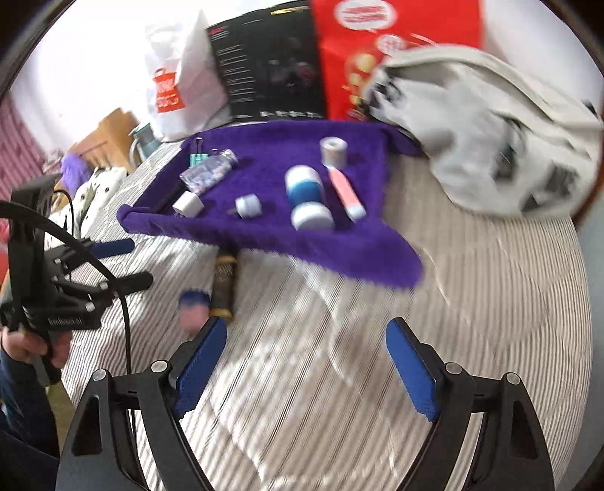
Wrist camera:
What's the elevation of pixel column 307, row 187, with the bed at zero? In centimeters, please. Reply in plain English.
Pixel column 307, row 187 is 3.9 centimeters above the bed.
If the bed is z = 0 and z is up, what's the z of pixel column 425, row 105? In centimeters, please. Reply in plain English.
Measured up from the bed, pixel column 425, row 105 is at 10.0 centimeters.
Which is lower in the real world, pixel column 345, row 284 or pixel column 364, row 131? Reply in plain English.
The one that's lower is pixel column 345, row 284.
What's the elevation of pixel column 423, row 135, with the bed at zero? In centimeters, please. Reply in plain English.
Measured up from the bed, pixel column 423, row 135 is at 6.9 centimeters.
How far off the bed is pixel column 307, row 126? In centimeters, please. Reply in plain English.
Relative to the bed, the height of pixel column 307, row 126 is 3.3 centimeters.
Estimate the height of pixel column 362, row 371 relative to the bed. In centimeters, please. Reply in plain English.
Relative to the bed, the height of pixel column 362, row 371 is 0.0 centimeters.
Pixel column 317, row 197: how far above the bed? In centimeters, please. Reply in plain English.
Measured up from the bed, pixel column 317, row 197 is at 3.5 centimeters.
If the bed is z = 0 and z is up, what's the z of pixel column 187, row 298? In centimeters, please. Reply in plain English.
Pixel column 187, row 298 is 2.0 centimeters above the bed.
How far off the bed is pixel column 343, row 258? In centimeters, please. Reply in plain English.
Relative to the bed, the height of pixel column 343, row 258 is 2.3 centimeters.
